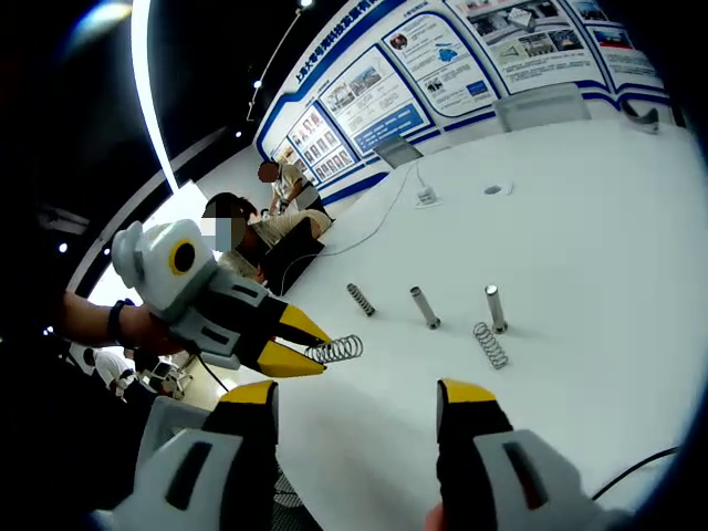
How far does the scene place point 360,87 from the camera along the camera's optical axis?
193.9 centimetres

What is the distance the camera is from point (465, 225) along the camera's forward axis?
0.377 meters

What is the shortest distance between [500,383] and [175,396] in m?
3.954

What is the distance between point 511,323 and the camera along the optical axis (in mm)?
192

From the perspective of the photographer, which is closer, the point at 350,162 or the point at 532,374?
the point at 532,374

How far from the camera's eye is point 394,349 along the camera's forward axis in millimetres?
265

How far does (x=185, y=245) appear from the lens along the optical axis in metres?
0.135

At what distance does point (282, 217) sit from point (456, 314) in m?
0.879

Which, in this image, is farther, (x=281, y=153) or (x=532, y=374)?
(x=281, y=153)

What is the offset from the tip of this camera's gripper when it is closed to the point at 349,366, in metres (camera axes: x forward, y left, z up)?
(0.157, 0.016, -0.057)

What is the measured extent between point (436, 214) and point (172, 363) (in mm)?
4298

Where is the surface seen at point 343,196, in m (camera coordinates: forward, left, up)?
(3.622, 0.245, 1.265)

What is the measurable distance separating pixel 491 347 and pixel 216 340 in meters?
0.237

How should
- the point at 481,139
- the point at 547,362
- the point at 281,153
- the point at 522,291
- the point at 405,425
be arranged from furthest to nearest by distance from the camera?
1. the point at 281,153
2. the point at 481,139
3. the point at 522,291
4. the point at 405,425
5. the point at 547,362

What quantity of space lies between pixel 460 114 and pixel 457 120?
0.073 m

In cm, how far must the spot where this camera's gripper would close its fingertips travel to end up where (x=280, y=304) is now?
9.5

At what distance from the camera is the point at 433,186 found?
62.5cm

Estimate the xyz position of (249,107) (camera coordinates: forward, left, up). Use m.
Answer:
(3.072, 1.975, 3.017)

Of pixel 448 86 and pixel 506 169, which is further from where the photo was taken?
pixel 448 86

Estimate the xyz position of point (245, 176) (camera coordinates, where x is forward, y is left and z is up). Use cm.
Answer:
(416.6, 238.3, 205.8)

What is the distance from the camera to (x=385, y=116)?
6.869ft

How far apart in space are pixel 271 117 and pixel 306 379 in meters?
4.238

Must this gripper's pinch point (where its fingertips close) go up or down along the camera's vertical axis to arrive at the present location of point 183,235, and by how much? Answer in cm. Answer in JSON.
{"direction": "up", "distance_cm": 9.0}

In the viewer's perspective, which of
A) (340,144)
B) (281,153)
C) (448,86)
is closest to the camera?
(448,86)

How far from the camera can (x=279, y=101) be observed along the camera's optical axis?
2.716m

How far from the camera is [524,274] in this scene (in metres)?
0.222

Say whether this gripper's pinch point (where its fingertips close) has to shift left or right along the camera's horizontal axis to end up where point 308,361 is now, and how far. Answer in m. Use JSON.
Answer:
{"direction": "left", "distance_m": 0.040}
